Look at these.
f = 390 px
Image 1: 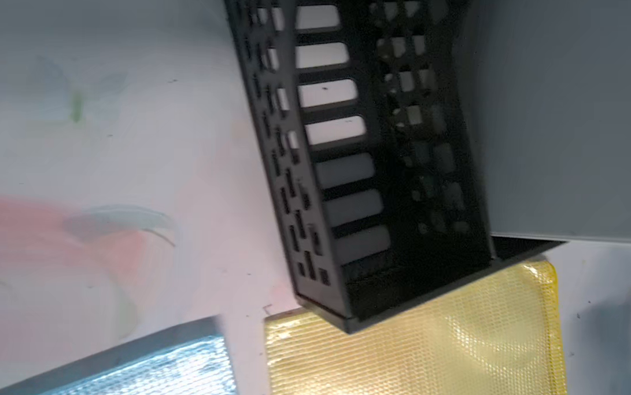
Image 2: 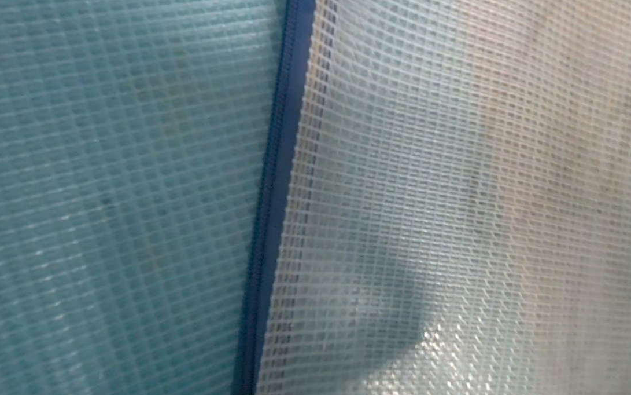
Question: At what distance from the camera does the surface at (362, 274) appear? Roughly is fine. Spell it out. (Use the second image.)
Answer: Eleven centimetres

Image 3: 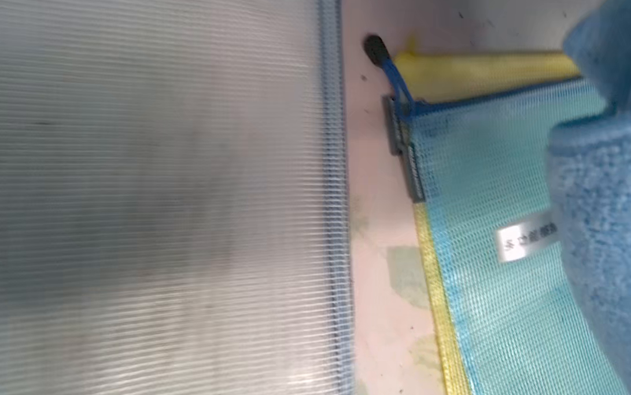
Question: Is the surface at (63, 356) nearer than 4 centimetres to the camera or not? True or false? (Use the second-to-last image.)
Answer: False

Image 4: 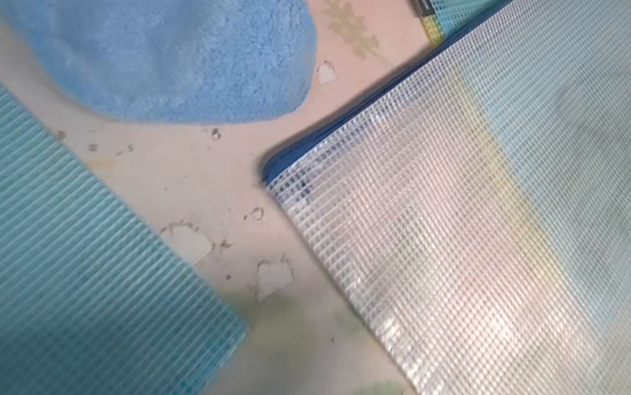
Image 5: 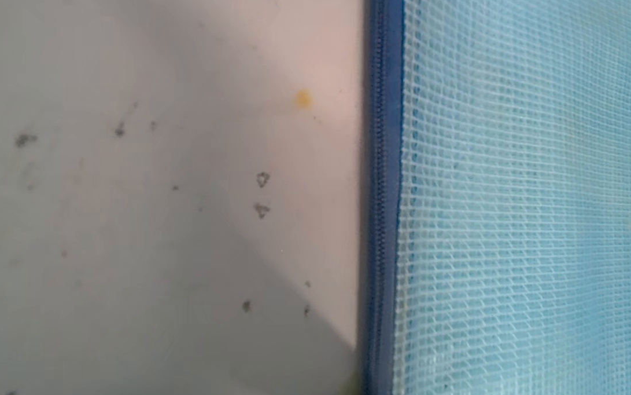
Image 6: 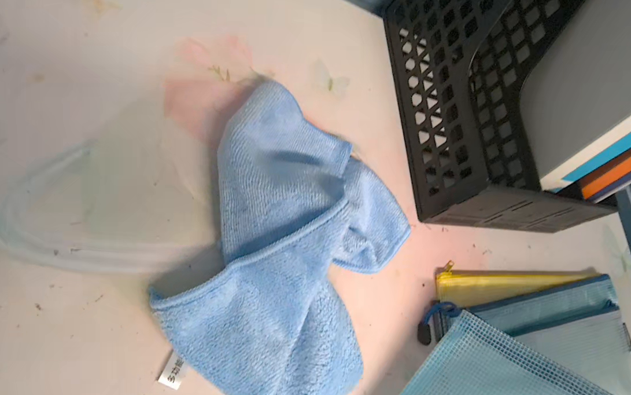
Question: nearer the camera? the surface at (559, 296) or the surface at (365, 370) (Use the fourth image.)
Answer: The surface at (365, 370)

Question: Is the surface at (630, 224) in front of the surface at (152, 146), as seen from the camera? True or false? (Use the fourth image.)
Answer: False

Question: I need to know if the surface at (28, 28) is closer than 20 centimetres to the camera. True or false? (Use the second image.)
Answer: True

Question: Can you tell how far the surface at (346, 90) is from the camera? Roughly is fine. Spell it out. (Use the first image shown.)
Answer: Twenty-six centimetres

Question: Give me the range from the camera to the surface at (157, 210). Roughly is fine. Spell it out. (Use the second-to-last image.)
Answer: Eight centimetres

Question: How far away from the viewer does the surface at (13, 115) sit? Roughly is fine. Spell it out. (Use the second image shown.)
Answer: Nine centimetres

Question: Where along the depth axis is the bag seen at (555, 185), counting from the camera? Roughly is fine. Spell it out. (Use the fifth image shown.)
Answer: Twelve centimetres

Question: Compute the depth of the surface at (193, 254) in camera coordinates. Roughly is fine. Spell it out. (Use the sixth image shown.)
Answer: Twenty-eight centimetres

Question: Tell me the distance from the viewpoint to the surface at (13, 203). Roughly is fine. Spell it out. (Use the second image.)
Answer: Nine centimetres

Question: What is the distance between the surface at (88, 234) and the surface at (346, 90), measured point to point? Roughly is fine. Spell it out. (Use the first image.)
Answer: Seventeen centimetres

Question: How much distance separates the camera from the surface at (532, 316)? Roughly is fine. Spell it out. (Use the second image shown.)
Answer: Twelve centimetres

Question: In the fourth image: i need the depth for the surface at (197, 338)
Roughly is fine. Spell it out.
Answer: Fourteen centimetres

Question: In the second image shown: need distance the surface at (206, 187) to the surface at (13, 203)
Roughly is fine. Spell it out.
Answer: Four centimetres

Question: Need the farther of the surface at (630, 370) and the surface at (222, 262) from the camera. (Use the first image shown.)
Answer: The surface at (630, 370)

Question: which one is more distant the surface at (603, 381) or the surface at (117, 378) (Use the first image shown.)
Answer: The surface at (603, 381)

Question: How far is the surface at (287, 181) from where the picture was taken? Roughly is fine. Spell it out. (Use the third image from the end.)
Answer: Sixteen centimetres

